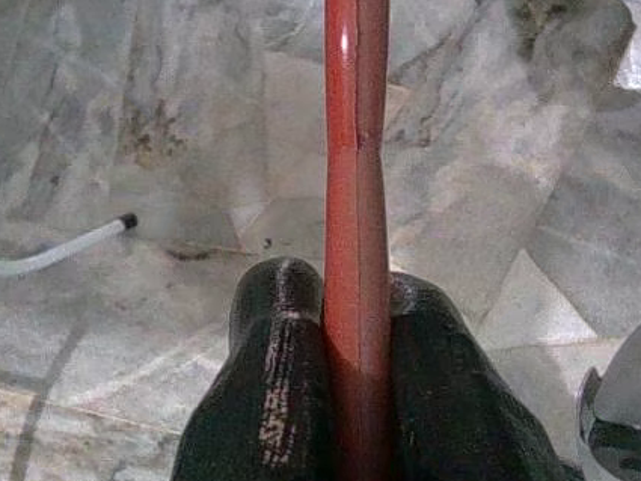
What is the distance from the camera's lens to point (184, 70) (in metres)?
1.29

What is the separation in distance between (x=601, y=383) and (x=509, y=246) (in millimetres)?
524

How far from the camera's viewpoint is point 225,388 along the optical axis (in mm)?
63

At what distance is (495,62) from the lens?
1.17 metres

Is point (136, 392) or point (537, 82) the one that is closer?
point (136, 392)

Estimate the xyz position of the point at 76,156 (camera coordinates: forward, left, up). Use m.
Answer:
(1.195, 0.481, 0.166)

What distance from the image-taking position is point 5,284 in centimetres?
104.2

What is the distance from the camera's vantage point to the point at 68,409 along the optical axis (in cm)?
89.5

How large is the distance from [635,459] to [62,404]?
78.0 centimetres

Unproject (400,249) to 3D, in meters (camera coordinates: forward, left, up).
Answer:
(0.974, -0.125, -0.015)

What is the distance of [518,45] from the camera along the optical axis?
1.18 metres

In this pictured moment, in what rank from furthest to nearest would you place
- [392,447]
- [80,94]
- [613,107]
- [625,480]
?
[80,94]
[613,107]
[625,480]
[392,447]

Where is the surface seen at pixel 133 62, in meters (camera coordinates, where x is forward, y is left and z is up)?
(1.333, 0.408, 0.387)

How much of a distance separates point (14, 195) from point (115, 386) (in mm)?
489

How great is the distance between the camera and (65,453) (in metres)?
0.86

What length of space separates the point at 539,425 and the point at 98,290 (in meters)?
1.02

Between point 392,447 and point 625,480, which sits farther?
point 625,480

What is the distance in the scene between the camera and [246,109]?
47.04 inches

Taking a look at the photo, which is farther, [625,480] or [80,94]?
[80,94]

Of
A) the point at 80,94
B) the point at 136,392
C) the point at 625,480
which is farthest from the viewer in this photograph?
the point at 80,94

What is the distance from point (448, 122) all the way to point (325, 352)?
1.08 metres

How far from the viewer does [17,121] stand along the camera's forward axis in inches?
50.51

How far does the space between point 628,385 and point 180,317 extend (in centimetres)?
69.6
